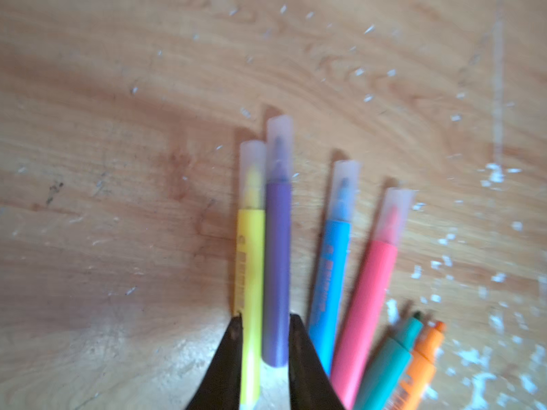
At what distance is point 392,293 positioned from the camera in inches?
6.50

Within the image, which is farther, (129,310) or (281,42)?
(281,42)

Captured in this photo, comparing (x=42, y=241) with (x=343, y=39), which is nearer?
(x=42, y=241)

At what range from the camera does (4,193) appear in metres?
0.102

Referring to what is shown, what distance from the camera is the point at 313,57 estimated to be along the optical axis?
0.151 metres

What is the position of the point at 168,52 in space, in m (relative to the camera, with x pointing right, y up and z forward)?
(-0.060, 0.081, 0.125)

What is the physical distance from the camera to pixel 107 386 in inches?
4.50

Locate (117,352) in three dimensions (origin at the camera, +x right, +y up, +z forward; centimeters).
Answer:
(-8.0, -7.0, 11.6)

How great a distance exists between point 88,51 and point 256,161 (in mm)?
103

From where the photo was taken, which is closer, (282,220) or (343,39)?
(282,220)

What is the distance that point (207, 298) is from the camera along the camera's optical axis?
12.9 cm

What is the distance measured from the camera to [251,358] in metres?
0.122

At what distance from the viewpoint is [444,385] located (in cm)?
17.7

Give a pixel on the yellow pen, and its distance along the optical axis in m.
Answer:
(250, 284), 0.124 m

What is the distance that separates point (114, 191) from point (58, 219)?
28mm

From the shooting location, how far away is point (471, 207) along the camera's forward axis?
0.618 ft

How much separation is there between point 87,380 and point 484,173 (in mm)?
293

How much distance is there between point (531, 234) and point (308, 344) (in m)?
0.243
